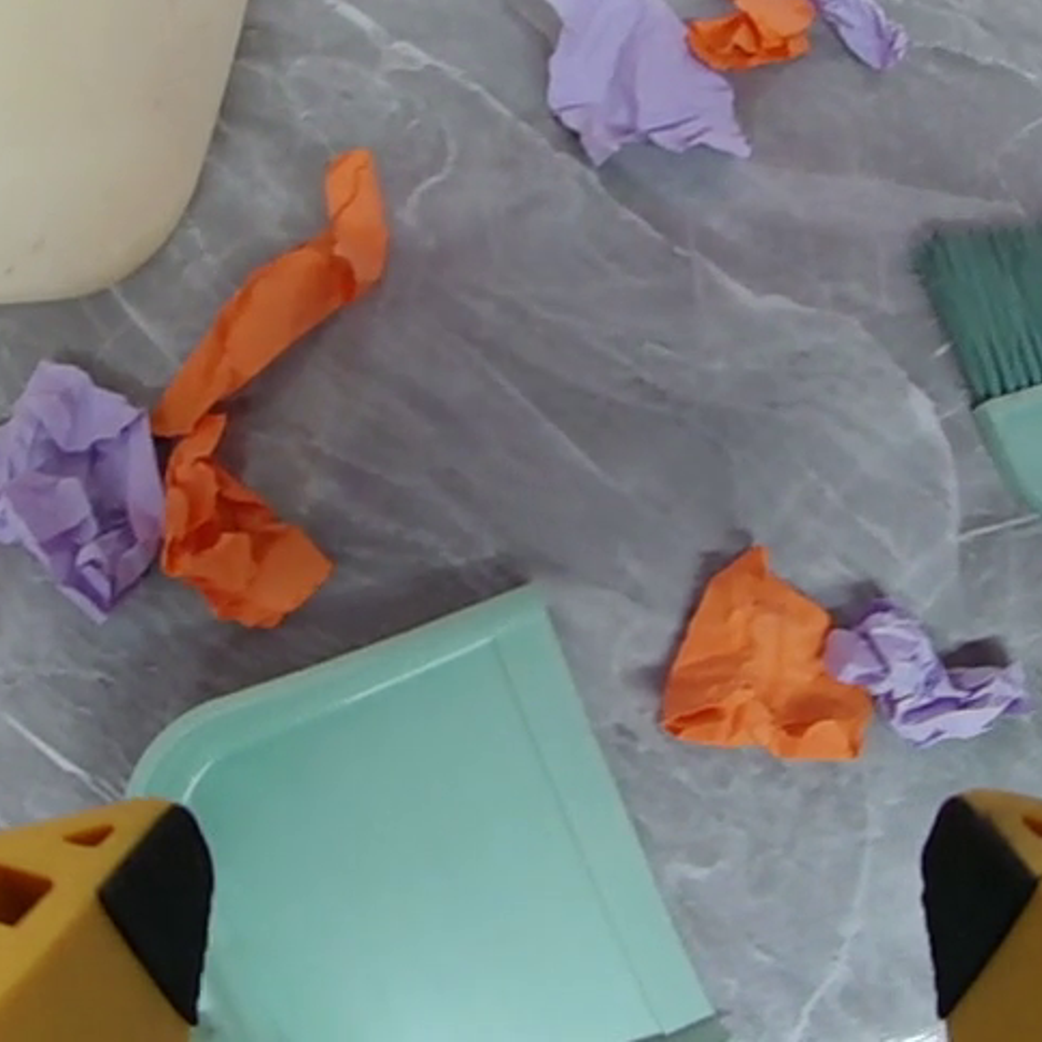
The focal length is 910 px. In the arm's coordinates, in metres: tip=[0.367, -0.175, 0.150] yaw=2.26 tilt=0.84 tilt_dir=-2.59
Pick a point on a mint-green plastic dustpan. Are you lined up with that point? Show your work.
Mint-green plastic dustpan: pixel (431, 875)
Spot straight below the gripper: (495, 777)
Error right in the image ≈ -0.017 m
Error up in the image ≈ -0.029 m
Image right, in the arm's axes = (cos(yaw), sin(yaw)) = (cos(2.26), sin(2.26)) = (-0.636, 0.772)
Image up, in the arm's axes = (-sin(yaw), cos(yaw)) = (-0.772, -0.636)
Move = error right · image right + error up · image up = -0.017 · (-0.636, 0.772) + (-0.029) · (-0.772, -0.636) = (0.033, 0.005) m
New position = tip + move = (0.367, -0.175) + (0.033, 0.005) = (0.400, -0.170) m
Length of the move = √(0.033² + 0.005²) = 0.033 m
Lined up (within 0.02 m)? 0.033 ≥ 0.02, so no
